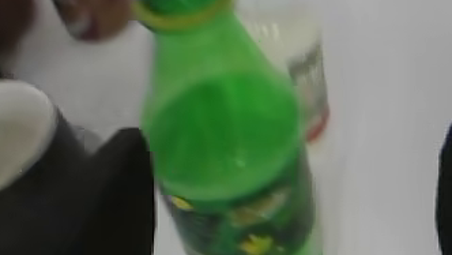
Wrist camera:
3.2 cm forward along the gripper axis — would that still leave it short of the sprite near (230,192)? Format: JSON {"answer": true}
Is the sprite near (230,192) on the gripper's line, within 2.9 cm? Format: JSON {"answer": false}
